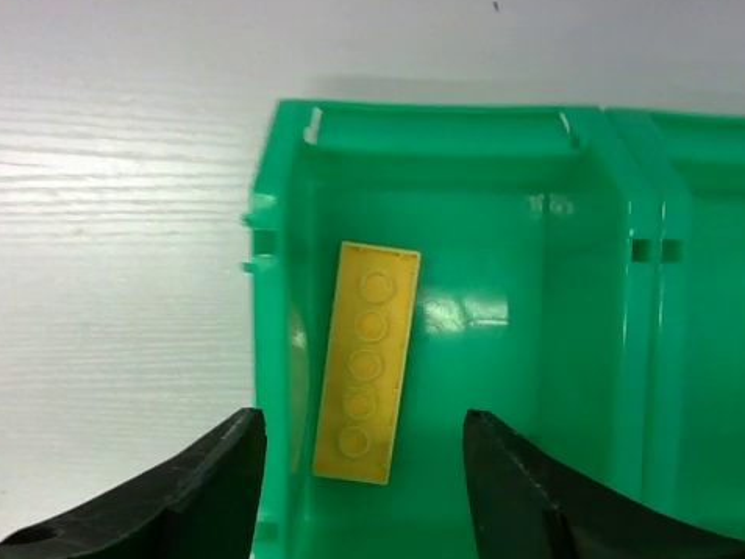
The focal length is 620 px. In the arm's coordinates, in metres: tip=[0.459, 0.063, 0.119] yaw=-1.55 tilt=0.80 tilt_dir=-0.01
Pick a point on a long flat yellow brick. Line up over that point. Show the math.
Long flat yellow brick: pixel (367, 363)
Going straight down, the gripper lands at: (358, 375)
Offset right in the image ≈ 0.004 m
Offset up in the image ≈ 0.005 m
Image right, in the arm's axes = (cos(yaw), sin(yaw)) = (cos(-1.55), sin(-1.55)) = (0.021, -1.000)
Image up, in the arm's axes = (-sin(yaw), cos(yaw)) = (1.000, 0.021)
Move = offset right · image right + offset up · image up = 0.004 · (0.021, -1.000) + 0.005 · (1.000, 0.021) = (0.005, -0.004) m
Goal = tip + move = (0.459, 0.063) + (0.005, -0.004) = (0.464, 0.059) m
Distance to move = √(0.005² + (-0.004)²) = 0.006 m
Already lined up (within 0.02 m)? 0.006 < 0.02, so yes
